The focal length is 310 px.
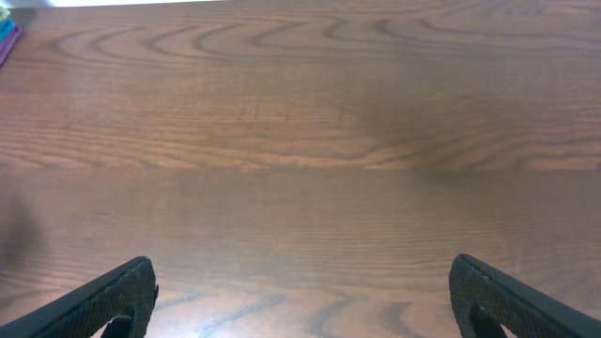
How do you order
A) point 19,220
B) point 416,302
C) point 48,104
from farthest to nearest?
1. point 48,104
2. point 19,220
3. point 416,302

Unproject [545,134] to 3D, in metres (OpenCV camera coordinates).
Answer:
(0.365, -0.049, 0.445)

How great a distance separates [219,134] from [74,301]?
1.424 feet

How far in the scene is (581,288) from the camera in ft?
1.224

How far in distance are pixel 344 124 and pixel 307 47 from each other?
16.4 centimetres

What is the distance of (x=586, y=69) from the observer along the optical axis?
18.80 inches

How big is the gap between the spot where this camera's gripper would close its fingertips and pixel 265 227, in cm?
34.0

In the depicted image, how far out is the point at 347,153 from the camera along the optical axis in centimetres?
45.8

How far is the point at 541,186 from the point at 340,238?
0.290m

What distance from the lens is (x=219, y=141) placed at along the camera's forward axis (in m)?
0.480

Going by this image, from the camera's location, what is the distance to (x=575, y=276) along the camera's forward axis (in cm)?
37.8

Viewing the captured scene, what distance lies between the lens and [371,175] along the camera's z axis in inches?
17.47

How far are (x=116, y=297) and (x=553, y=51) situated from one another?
66.3cm

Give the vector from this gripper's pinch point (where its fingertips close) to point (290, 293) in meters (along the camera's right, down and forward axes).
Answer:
(-0.009, 0.129, 0.301)

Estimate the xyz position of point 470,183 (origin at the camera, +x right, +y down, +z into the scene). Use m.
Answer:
(0.244, 0.023, 0.429)

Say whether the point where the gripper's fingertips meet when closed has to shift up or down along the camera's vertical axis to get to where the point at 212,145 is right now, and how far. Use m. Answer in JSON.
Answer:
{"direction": "up", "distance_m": 0.070}

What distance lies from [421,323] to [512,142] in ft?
0.956

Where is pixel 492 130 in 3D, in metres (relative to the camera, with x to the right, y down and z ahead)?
(0.292, -0.055, 0.453)

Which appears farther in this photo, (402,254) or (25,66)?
(25,66)

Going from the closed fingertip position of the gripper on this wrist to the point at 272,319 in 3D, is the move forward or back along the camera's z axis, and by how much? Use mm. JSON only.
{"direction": "forward", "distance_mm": 291}

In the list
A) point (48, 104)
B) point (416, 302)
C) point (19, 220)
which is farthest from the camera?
point (48, 104)

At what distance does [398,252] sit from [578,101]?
366 mm

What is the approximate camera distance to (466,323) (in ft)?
0.283

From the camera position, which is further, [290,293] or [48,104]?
[48,104]

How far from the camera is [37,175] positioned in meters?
0.483

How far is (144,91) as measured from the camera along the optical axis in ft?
1.720
